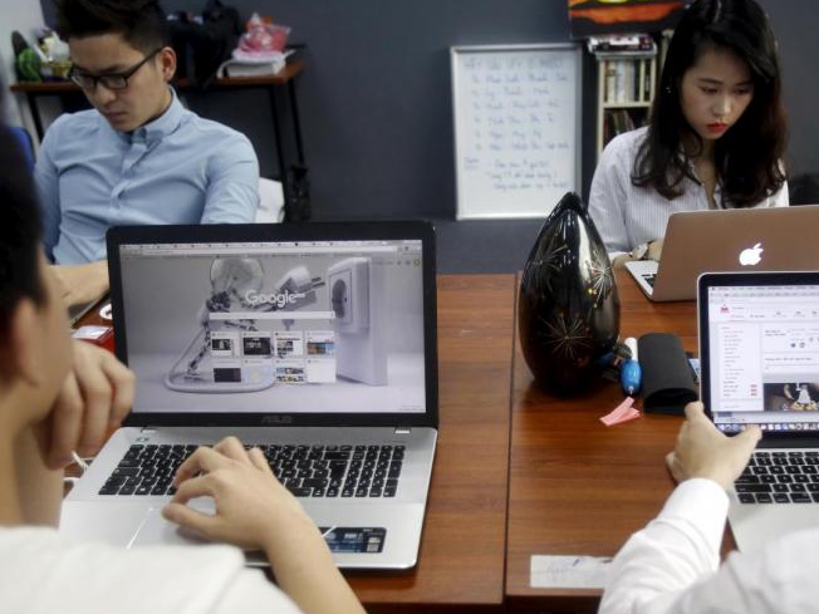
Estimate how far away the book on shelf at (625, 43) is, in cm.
346.3
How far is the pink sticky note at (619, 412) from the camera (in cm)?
116.1
